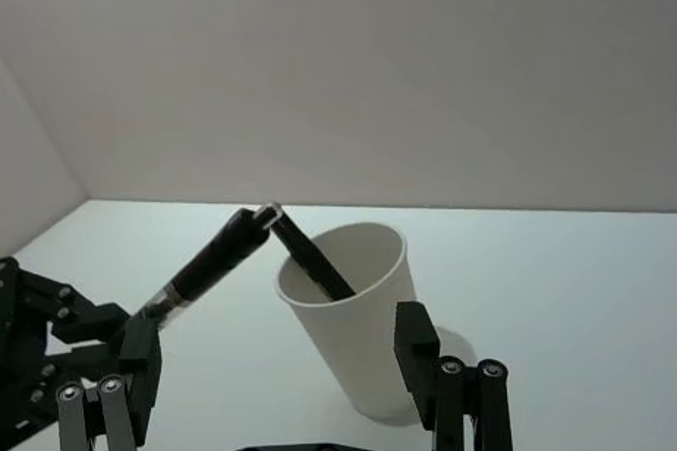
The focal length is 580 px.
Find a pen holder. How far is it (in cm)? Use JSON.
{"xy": [349, 331], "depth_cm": 34.8}
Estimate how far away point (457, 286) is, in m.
0.49
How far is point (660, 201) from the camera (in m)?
0.46
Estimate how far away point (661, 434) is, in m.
0.32
